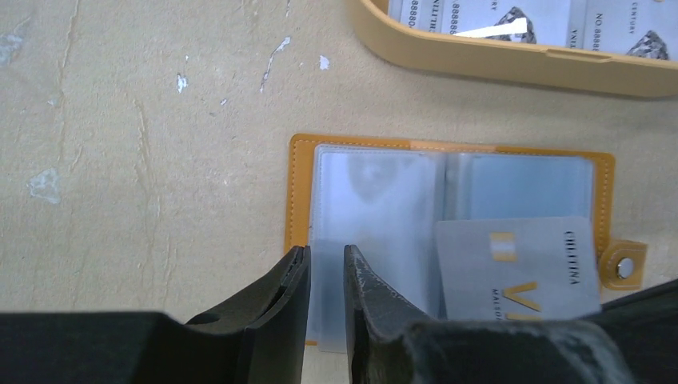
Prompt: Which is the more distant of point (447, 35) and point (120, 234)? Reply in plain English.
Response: Seen from the camera, of point (447, 35) and point (120, 234) the further one is point (120, 234).

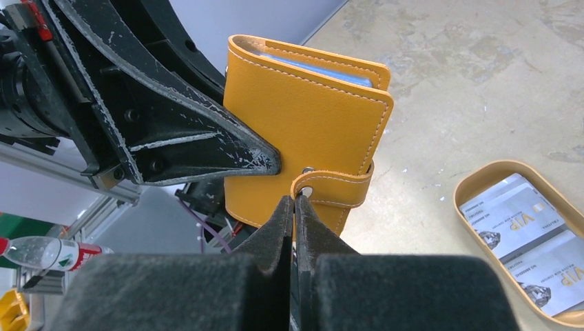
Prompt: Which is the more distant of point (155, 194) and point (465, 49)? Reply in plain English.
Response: Seen from the camera, of point (155, 194) and point (465, 49) the further one is point (155, 194).

